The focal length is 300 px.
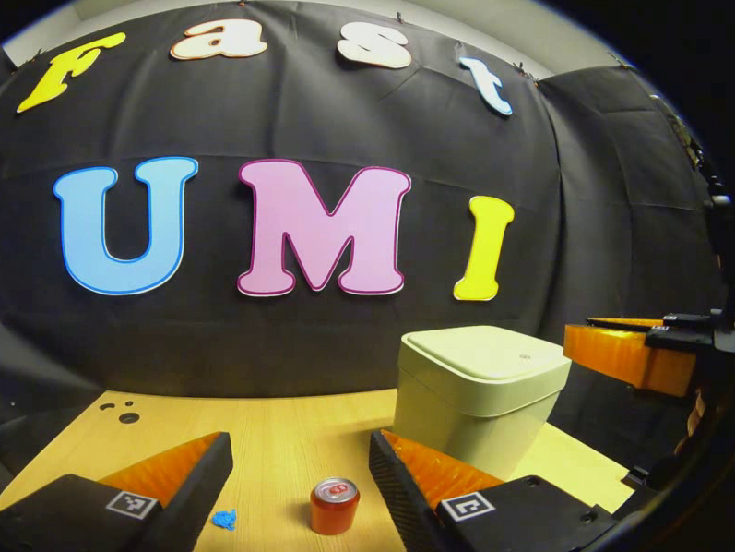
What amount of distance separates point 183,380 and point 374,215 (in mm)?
615

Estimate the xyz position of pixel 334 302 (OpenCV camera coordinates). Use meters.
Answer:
(-0.071, 0.064, 0.630)

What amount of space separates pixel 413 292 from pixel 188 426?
0.615 m

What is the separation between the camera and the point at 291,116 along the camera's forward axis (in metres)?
0.535

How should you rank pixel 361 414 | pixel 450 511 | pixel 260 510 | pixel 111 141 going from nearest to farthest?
pixel 450 511 < pixel 260 510 < pixel 111 141 < pixel 361 414

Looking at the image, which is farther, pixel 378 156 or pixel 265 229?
pixel 378 156

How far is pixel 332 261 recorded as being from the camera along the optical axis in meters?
0.609

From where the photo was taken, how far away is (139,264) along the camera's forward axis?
449mm

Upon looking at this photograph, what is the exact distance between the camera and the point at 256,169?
0.527 metres

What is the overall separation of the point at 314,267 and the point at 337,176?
0.736 ft

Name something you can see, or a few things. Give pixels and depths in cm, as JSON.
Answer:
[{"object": "counter", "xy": [270, 426], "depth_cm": 52.3}]

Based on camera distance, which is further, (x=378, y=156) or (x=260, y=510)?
(x=378, y=156)

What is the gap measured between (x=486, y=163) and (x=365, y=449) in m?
0.842

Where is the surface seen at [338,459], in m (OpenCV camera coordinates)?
(-0.033, 0.379, 0.445)

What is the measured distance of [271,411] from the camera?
0.590 metres

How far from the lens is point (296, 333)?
0.615 meters

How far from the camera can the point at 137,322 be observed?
0.474 metres

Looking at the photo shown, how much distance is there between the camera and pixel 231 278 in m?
0.540
